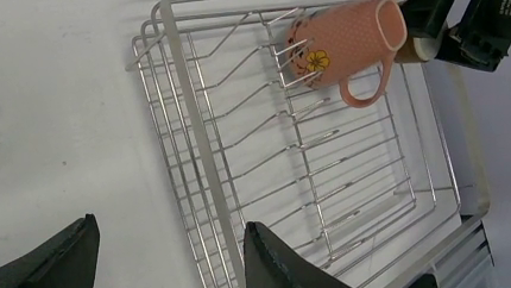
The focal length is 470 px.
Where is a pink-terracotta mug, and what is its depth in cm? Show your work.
Position in the image: (358, 35)
Edge pixels: (296, 20), (393, 62)
Apparent size = √((393 − 296)² + (62 − 20)²) = 106 px
Actual size ≈ 10.5 cm
Distance = focal length × actual size ÷ apparent size = 470 × 10.5 ÷ 106 = 46.6 cm
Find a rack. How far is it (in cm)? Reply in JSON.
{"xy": [352, 183], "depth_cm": 59.8}
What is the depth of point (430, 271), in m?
0.681
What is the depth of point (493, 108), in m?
0.706
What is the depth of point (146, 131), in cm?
43.5
